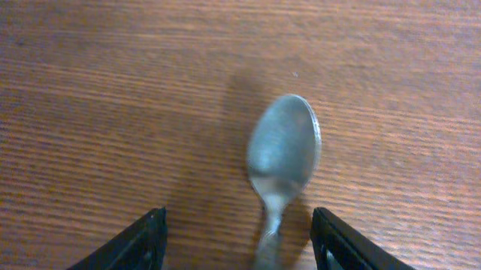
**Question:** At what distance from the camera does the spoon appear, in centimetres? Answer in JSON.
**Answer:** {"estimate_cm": 9.7}

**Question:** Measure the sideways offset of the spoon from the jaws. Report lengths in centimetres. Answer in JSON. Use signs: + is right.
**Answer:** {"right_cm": 1.8}

